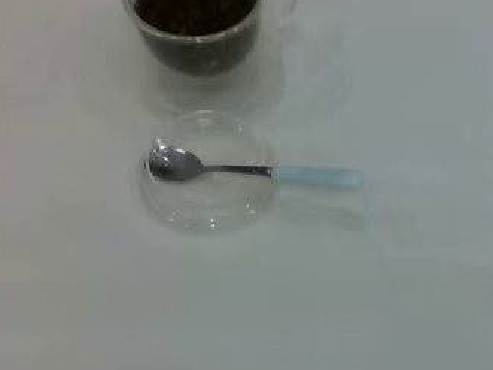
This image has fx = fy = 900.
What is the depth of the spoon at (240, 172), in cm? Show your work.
Actual size ≈ 13.4 cm
Opposite edges: (147, 160), (357, 188)
Size in pixels = √((357 − 147)² + (188 − 160)²) = 212 px
Depth = focal length × actual size / size in pixels = 900 × 13.4 / 212 = 56.9 cm
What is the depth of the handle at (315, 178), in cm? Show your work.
Actual size ≈ 5.7 cm
Opposite edges: (273, 178), (362, 178)
Size in pixels = 362 − 273 = 89 px
Depth = focal length × actual size / size in pixels = 900 × 5.7 / 89 = 57.6 cm
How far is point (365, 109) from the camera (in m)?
0.605
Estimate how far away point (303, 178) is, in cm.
57.4
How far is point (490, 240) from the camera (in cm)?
55.4
